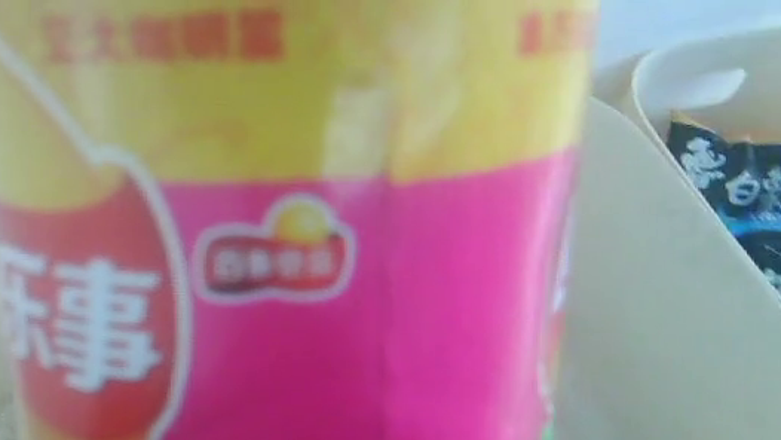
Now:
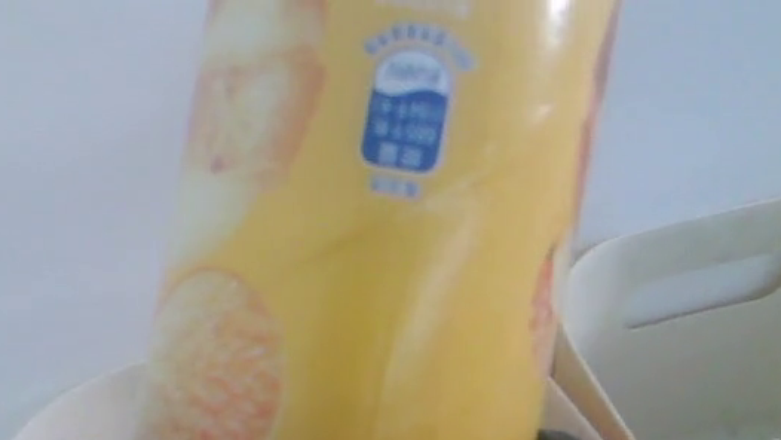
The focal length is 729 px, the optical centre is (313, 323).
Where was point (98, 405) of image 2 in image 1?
out of view
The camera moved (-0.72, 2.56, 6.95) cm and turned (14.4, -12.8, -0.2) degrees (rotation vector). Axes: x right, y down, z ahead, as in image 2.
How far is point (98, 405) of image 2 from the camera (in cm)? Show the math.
Same point in image 1: out of view, so can't triangulate
Depth ~ 27.0 cm
